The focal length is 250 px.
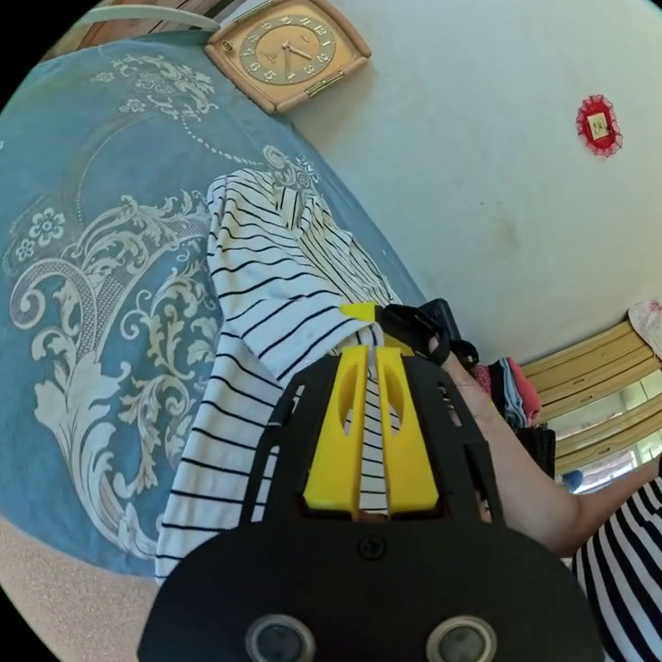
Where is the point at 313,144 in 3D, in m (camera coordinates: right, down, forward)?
(-0.091, -0.693, 0.809)

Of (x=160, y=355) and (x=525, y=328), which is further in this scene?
(x=525, y=328)

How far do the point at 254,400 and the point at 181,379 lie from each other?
0.251 feet

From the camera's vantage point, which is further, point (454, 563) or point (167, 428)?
point (167, 428)

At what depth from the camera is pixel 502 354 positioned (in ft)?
5.347

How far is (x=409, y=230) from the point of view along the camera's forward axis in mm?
1037

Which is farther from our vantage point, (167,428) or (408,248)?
(408,248)

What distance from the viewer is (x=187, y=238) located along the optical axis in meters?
0.268

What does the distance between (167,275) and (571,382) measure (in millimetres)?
2299

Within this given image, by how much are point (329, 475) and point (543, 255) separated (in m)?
1.538

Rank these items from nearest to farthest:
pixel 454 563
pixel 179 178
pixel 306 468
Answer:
1. pixel 454 563
2. pixel 306 468
3. pixel 179 178

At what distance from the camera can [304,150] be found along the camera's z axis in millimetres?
721

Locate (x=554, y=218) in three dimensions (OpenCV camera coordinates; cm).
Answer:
(104.6, -59.9, 85.1)

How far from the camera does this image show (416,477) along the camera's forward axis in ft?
0.200

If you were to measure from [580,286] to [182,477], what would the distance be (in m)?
1.993

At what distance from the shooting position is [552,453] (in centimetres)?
85.7

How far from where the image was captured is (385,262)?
90.4 cm

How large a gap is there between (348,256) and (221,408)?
1.684 ft

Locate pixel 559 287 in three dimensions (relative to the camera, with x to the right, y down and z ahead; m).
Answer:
(1.378, -0.321, 1.130)

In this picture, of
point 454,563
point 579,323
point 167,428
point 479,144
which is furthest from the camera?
point 579,323

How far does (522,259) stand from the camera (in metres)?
1.055

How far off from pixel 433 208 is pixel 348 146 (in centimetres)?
42.9

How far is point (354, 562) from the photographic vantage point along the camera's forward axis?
39 millimetres
